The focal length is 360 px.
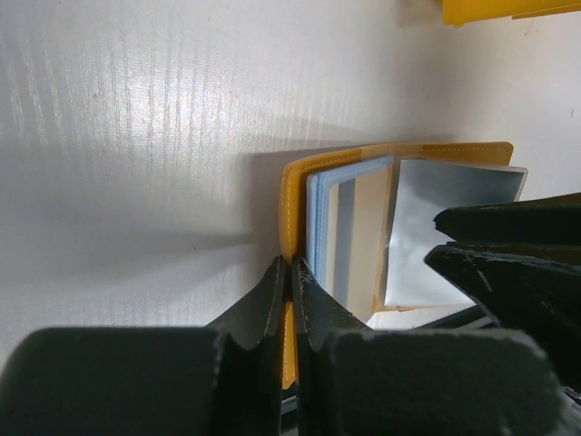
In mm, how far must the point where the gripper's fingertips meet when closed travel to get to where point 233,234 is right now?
24

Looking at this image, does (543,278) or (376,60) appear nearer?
(543,278)

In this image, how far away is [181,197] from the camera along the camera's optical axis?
13.4 cm

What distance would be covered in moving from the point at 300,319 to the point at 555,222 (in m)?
0.129

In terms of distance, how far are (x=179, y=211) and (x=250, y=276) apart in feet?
0.153

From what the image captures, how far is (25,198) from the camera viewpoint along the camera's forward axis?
10.8cm

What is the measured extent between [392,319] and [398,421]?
0.755 ft

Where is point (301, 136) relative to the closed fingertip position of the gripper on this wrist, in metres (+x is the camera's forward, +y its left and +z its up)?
(0.005, -0.009, 0.054)

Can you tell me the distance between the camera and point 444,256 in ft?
0.519

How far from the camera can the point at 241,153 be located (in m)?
0.141

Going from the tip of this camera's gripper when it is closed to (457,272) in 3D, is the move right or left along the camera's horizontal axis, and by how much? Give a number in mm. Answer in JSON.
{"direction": "right", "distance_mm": 77}

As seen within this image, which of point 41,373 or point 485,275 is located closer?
point 41,373

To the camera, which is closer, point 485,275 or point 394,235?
point 485,275

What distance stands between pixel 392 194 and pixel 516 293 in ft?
0.236

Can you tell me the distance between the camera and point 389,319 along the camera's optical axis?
0.794ft

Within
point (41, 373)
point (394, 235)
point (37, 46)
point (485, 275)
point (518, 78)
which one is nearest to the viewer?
point (41, 373)

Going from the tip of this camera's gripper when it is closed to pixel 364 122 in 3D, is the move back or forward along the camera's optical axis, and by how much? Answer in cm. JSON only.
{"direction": "forward", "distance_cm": 2.2}

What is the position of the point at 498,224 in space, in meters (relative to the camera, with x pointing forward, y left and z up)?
(0.160, -0.097, -0.001)

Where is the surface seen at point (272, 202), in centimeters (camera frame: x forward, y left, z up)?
(15.7, 0.6, 0.9)

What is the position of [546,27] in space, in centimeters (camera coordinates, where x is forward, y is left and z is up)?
(23.4, -17.5, 12.9)

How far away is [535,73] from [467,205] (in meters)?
0.138

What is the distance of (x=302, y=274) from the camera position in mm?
120

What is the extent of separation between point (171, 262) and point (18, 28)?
8.4 cm

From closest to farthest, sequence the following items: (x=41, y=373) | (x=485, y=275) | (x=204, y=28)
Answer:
1. (x=41, y=373)
2. (x=204, y=28)
3. (x=485, y=275)

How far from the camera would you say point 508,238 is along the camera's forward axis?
0.159m

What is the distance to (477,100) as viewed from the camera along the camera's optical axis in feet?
0.709

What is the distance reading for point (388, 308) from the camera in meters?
0.210
